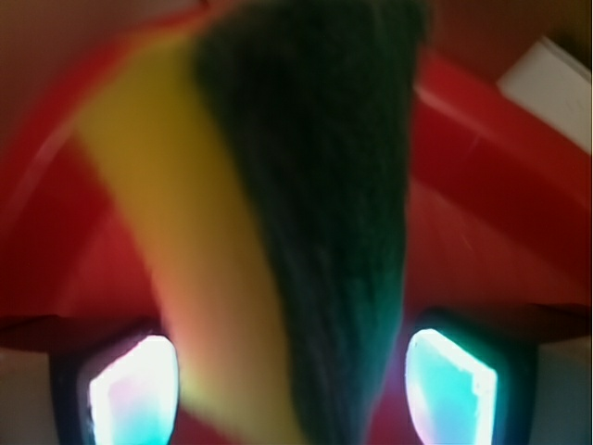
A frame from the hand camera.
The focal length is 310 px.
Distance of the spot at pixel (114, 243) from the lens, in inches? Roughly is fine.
3 in.
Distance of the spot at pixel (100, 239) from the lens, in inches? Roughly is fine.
3 in.
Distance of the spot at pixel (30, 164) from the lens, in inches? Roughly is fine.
3 in.
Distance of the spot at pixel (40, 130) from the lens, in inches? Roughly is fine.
3 in.
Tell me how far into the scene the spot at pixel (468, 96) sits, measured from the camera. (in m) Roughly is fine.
0.06 m.
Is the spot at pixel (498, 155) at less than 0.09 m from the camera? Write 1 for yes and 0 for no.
1
